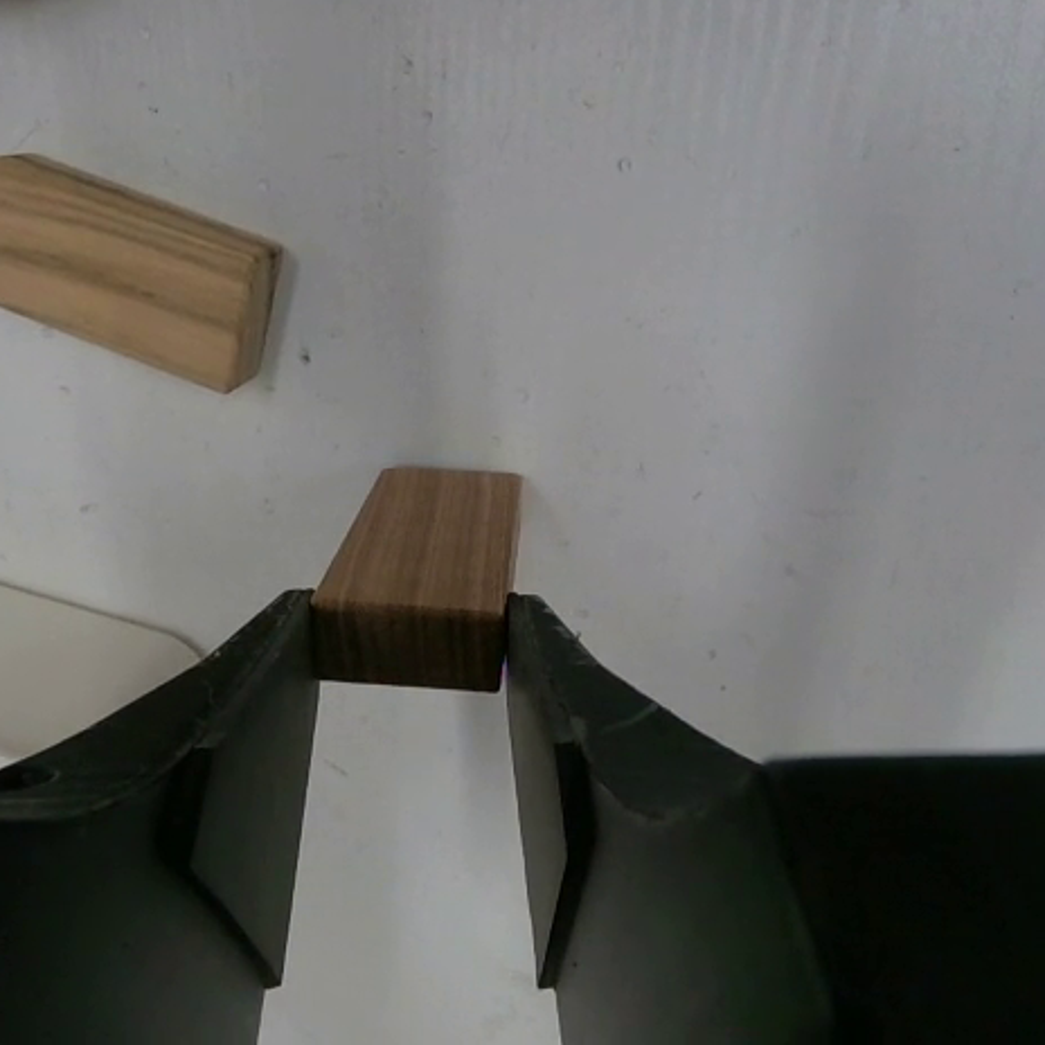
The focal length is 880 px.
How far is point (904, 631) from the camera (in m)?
0.18
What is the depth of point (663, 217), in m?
0.16
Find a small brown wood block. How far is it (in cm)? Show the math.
Pixel: (408, 604)
Edges: (330, 570), (510, 583)
Apparent span = sqrt((510 - 330)**2 + (583 - 570)**2) = 180 px
Physical span ~ 3.0 cm
Depth = focal length * physical span / apparent span = 880 * 3.0 / 180 = 14.7 cm
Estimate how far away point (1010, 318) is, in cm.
15.0
